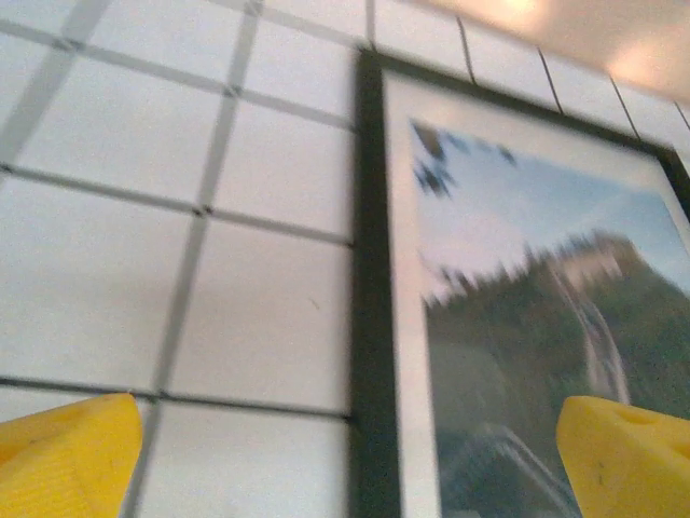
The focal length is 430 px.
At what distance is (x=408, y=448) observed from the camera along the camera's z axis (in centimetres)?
20.7

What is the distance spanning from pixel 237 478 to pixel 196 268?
0.101 meters

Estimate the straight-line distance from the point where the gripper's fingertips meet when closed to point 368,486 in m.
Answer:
0.120

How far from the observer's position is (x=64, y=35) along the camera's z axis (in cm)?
26.3

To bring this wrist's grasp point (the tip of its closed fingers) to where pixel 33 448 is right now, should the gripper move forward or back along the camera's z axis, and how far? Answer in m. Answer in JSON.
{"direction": "back", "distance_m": 0.026}

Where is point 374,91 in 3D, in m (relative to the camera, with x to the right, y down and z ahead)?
(0.025, -0.133, 0.333)

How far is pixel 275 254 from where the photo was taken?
0.774ft

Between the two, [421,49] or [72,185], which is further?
[421,49]

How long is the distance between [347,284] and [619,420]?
0.171 metres

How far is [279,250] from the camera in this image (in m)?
0.238

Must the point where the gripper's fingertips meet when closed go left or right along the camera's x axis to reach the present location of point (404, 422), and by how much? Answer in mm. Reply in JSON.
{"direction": "right", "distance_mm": 29}

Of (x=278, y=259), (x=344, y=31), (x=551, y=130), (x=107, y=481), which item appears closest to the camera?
(x=107, y=481)

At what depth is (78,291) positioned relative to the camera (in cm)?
19.4

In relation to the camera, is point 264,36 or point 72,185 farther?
point 264,36

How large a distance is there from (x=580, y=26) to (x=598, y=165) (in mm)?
167

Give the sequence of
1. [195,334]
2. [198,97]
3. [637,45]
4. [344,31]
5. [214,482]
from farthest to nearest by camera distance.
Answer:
[637,45]
[344,31]
[198,97]
[195,334]
[214,482]

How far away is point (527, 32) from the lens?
44.8 cm

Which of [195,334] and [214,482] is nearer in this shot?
[214,482]

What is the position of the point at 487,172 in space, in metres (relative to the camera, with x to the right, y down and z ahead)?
(0.112, -0.069, 0.330)

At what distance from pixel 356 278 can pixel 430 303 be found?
0.156 feet

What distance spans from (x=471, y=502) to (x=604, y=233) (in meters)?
0.244

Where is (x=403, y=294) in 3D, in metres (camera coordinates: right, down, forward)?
(0.036, 0.019, 0.250)

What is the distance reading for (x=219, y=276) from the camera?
0.219 metres

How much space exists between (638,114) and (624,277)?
9.94 inches

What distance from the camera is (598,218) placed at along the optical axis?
34.8cm

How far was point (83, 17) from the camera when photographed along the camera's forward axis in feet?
0.901

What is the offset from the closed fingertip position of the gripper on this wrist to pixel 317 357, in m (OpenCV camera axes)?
(-0.014, 0.014, 0.121)
